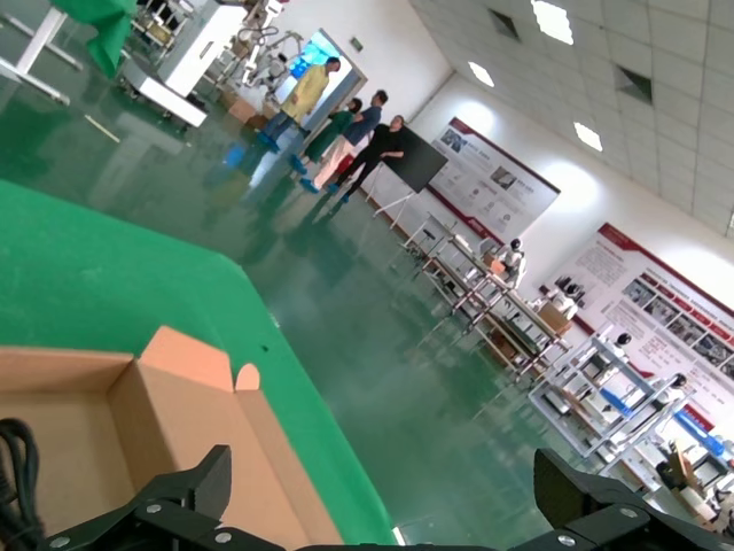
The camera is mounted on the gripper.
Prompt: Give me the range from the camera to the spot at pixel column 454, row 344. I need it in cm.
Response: 450 centimeters.

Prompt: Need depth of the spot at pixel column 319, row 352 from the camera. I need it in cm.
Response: 252 centimeters.

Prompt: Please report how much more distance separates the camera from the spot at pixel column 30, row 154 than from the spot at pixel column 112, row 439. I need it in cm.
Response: 175 centimeters.

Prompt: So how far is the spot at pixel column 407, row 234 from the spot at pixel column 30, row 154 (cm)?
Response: 485 centimeters.

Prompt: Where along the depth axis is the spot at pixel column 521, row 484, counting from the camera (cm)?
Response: 284 centimeters.

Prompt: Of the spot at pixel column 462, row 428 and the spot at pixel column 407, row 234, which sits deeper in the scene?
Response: The spot at pixel column 407, row 234.

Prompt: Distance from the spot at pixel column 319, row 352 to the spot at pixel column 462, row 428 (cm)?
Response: 116 centimeters.

